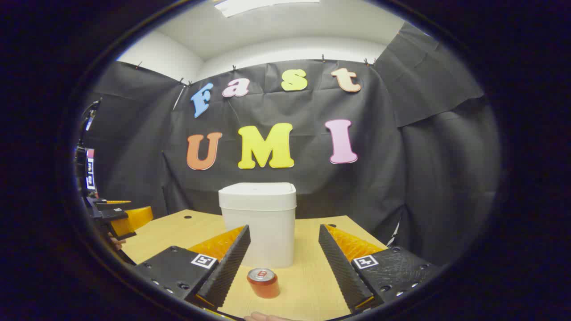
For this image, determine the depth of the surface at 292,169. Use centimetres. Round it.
83cm
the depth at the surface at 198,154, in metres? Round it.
0.88m
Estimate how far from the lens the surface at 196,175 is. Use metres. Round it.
0.85m
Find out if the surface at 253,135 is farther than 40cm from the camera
Yes
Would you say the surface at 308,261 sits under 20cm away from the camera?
No
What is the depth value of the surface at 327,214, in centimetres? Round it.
79cm
